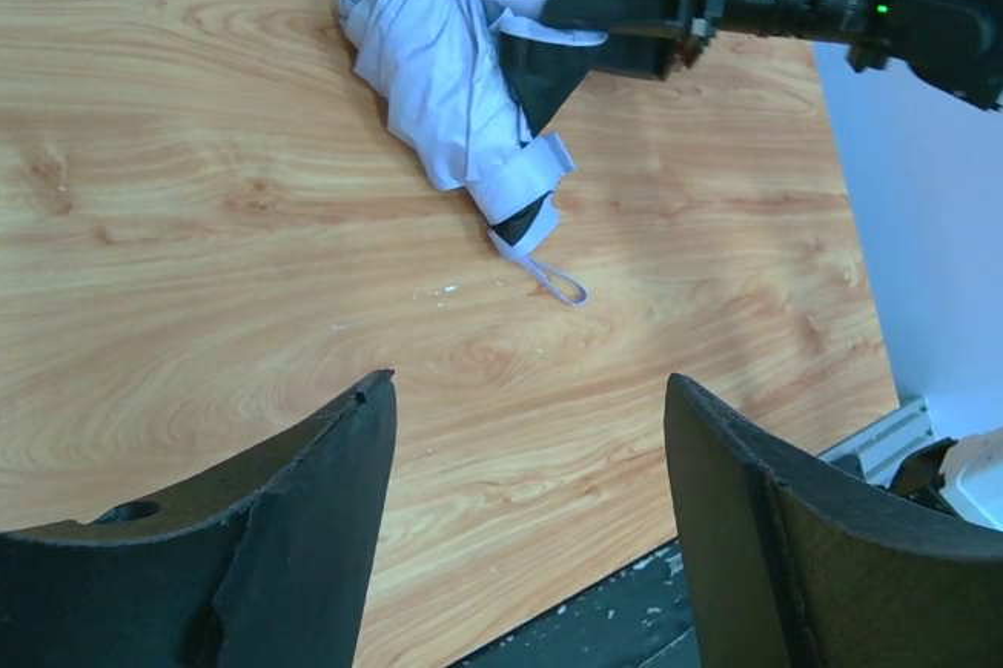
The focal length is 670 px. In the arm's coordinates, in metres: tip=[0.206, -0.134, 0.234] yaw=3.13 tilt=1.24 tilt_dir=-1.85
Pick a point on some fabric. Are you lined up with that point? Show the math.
Fabric: at (426, 26)
Spot straight below the gripper: (247, 434)
Gap right in the image ≈ 0.051 m
Gap up in the image ≈ 0.219 m
Image right, in the arm's axes = (cos(yaw), sin(yaw)) = (cos(3.13), sin(3.13)) = (-1.000, 0.012)
Image up, in the arm's axes = (-sin(yaw), cos(yaw)) = (-0.012, -1.000)
Move = gap right × image right + gap up × image up = 0.051 × (-1.000, 0.012) + 0.219 × (-0.012, -1.000) = (-0.054, -0.218) m
Target = tip + move = (0.206, -0.134) + (-0.054, -0.218) = (0.152, -0.352) m
Length of the move = √((-0.054)² + (-0.218)²) = 0.225 m
Lined up (within 0.02 m)? 0.225 ≥ 0.02, so no
